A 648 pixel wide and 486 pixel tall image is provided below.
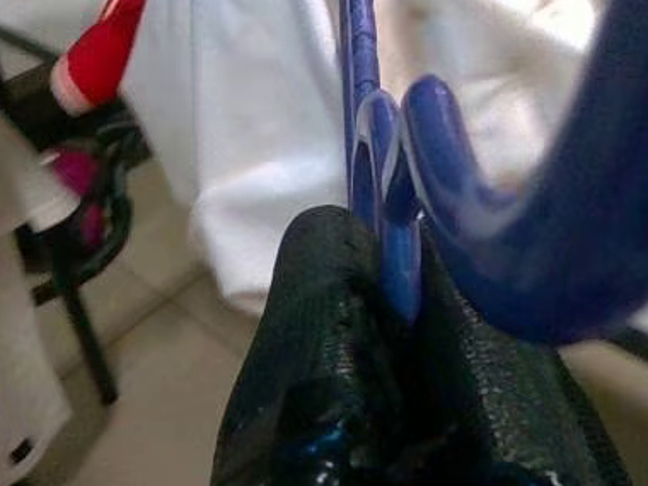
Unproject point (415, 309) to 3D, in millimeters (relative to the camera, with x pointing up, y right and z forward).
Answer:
(-7, 9, 73)

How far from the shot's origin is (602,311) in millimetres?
66

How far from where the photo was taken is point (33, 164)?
57.7cm

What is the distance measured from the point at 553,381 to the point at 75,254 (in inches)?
47.67

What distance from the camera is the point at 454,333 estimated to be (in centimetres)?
6.8

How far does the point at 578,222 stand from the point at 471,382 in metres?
0.018

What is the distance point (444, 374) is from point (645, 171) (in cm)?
2.7

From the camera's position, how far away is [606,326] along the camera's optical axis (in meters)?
0.067

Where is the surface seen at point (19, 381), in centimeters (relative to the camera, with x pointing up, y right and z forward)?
(-13.8, -30.7, 70.9)

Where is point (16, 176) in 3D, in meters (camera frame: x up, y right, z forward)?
(0.056, -0.256, 0.570)

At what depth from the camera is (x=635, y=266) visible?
0.214 ft

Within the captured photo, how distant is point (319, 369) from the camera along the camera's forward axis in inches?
2.45

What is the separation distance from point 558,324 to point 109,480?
0.990 m

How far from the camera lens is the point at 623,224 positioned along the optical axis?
0.211 ft

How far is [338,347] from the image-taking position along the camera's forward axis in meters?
0.064

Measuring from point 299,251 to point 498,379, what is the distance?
25 millimetres

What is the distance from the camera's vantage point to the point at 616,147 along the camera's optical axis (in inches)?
2.52
